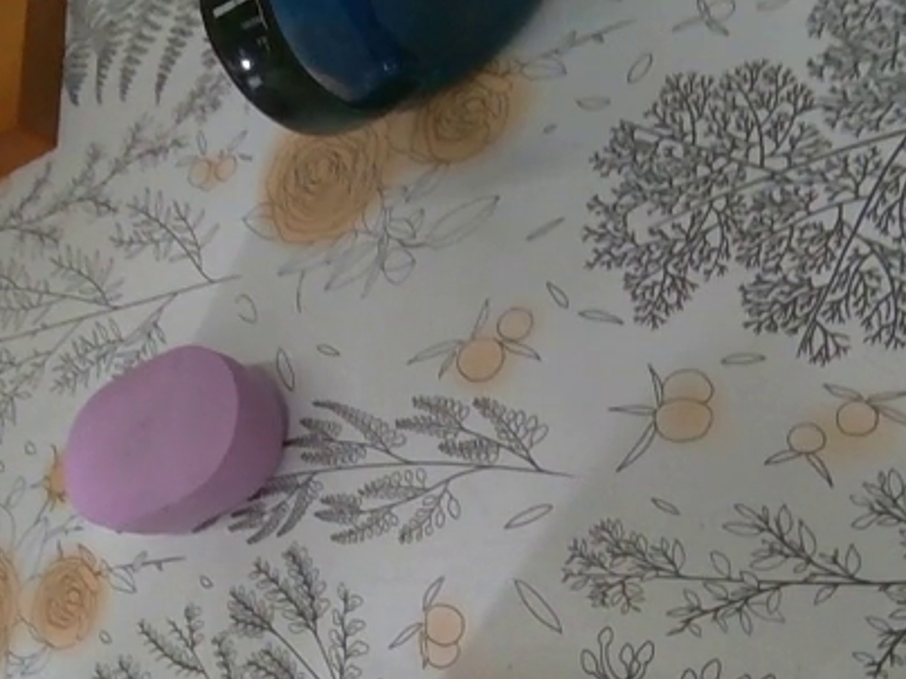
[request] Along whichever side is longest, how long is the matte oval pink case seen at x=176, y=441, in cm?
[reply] roughly 6.1 centimetres
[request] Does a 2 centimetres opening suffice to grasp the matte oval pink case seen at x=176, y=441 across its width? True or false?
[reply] false
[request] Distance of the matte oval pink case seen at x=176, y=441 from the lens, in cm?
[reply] roughly 21.0 centimetres
